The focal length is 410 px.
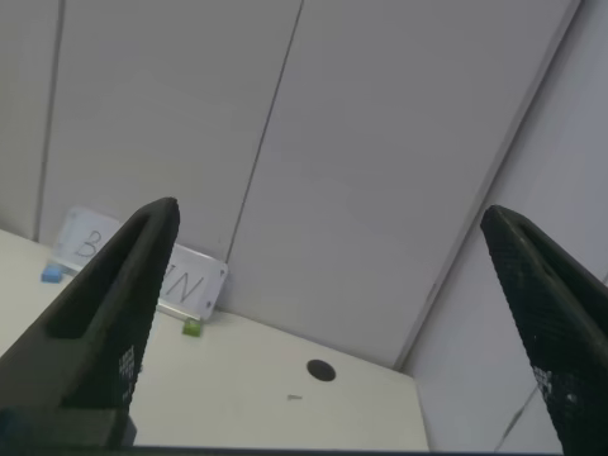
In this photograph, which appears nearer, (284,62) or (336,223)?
(284,62)

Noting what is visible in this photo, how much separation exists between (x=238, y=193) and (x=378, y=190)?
262 mm

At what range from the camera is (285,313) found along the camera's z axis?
852 mm

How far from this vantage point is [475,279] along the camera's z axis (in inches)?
28.99

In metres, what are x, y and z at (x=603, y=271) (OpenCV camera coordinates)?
(0.341, 0.050, 0.467)

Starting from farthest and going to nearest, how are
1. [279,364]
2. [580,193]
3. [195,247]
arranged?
[195,247] > [279,364] > [580,193]

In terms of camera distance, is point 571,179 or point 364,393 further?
point 364,393

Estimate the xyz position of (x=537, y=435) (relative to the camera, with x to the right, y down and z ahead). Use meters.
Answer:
(0.279, 0.248, 0.488)

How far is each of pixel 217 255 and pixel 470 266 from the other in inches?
19.18

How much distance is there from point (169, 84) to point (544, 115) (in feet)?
2.108

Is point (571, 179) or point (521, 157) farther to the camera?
point (521, 157)

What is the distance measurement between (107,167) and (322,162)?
421mm

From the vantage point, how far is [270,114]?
28.99 inches

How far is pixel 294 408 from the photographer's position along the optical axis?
2.209 feet

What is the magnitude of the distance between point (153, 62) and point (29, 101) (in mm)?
274

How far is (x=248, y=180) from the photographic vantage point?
2.543ft

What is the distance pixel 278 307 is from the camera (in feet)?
2.787

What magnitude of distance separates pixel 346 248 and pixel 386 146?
0.207 metres

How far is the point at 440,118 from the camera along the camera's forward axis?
0.714 meters

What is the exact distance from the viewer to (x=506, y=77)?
0.688 meters

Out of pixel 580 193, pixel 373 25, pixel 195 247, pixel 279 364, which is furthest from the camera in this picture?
pixel 195 247

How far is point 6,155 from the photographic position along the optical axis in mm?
830

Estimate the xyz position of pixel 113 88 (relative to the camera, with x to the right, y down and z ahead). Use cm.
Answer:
(-35.1, -25.7, 75.1)
